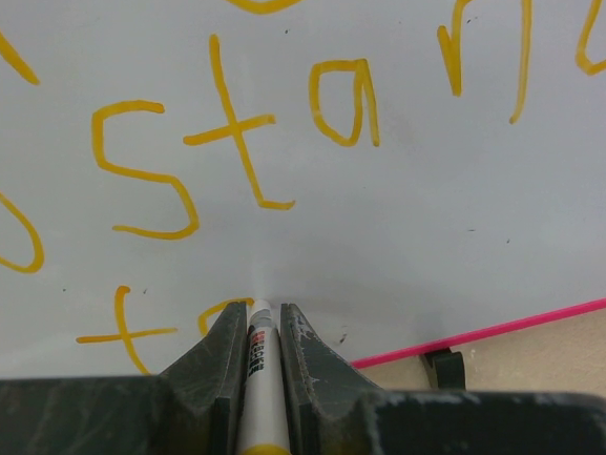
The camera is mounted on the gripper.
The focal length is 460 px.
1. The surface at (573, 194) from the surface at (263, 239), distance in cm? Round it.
12 cm
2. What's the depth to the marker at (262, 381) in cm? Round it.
10 cm
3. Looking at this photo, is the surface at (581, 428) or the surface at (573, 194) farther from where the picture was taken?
The surface at (573, 194)
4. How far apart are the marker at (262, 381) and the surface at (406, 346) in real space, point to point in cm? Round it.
14 cm
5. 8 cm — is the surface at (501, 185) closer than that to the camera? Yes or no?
No
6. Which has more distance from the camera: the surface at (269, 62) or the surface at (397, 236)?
The surface at (397, 236)
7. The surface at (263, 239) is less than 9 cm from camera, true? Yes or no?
No
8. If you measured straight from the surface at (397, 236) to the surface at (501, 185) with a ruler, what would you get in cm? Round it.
4 cm
